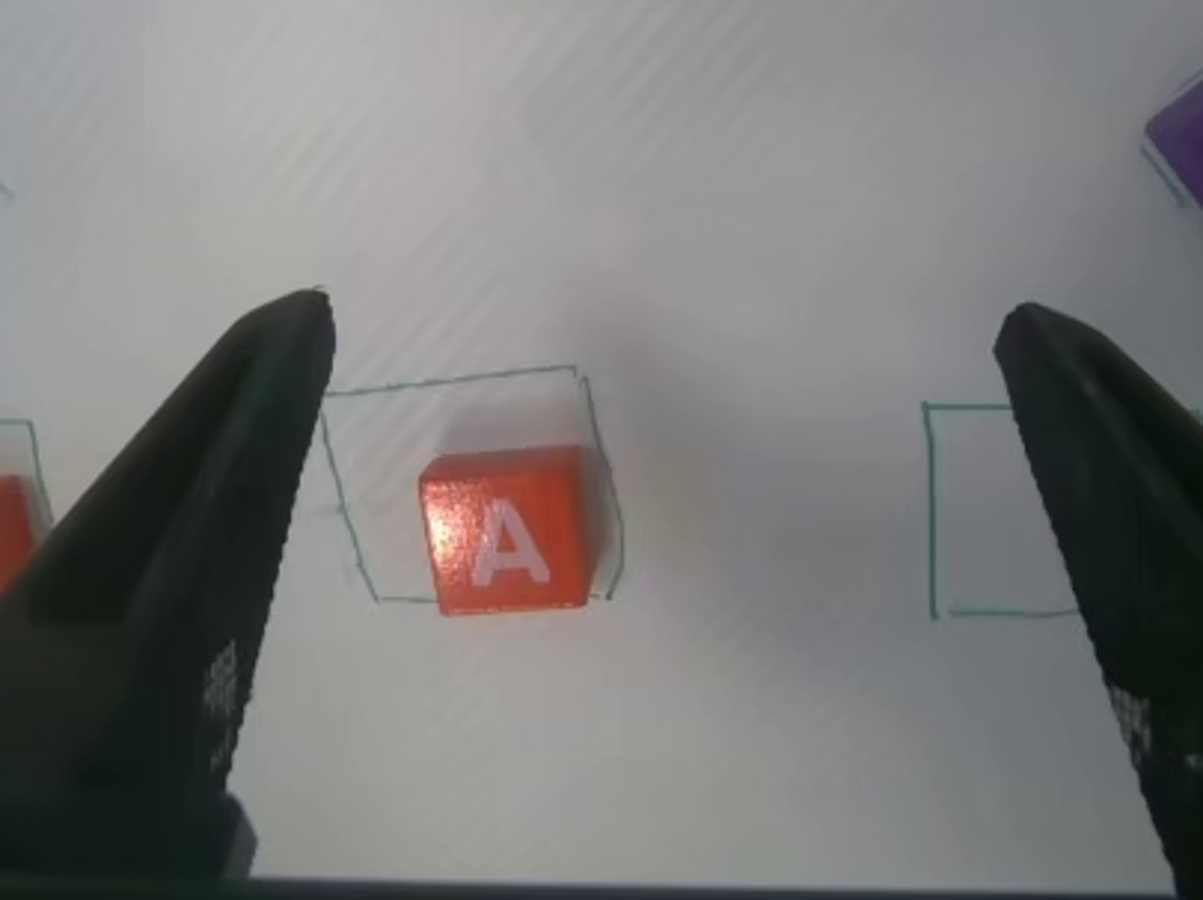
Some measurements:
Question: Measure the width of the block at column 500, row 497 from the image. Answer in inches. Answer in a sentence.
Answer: The physical width of the block at column 500, row 497 comes out to 1.2 in.

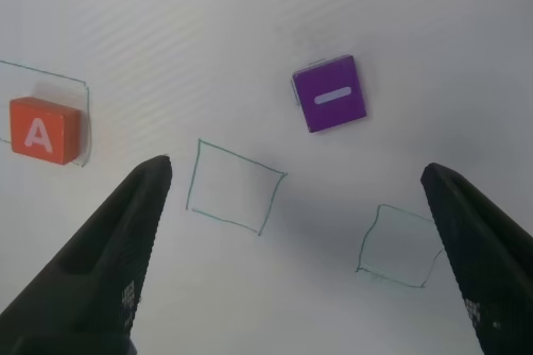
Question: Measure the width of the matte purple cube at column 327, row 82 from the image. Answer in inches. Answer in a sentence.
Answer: The physical width of the matte purple cube at column 327, row 82 comes out to 1.1 in.

